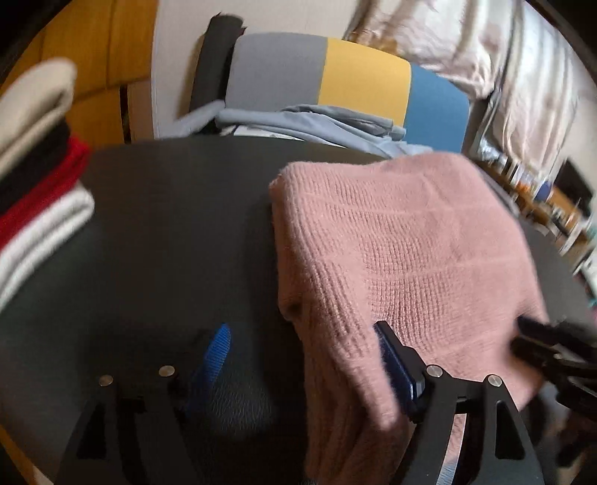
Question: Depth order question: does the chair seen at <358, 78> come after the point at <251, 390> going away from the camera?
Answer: Yes.

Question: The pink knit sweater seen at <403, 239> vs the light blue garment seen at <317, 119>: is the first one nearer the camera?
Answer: Yes.

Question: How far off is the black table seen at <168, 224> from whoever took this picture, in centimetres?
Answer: 19.2 cm.

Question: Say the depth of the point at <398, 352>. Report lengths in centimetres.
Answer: 7.9 cm.

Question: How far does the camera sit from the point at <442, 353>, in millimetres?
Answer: 105 mm.

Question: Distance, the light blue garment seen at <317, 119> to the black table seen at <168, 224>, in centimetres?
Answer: 65.9 cm.

